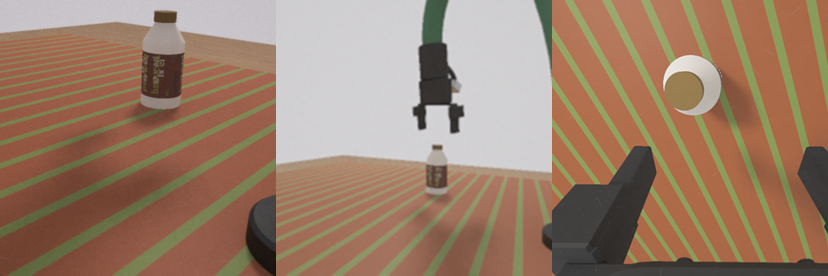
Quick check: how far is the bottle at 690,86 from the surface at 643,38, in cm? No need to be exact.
16 centimetres.
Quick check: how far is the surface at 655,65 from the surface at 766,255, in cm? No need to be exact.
42 centimetres.
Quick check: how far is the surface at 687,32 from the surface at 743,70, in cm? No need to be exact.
9 centimetres.
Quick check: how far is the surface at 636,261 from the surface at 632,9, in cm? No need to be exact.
49 centimetres.
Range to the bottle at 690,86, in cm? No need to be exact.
14 centimetres.
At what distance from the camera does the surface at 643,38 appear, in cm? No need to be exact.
25 centimetres.
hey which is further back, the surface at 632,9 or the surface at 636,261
The surface at 636,261.
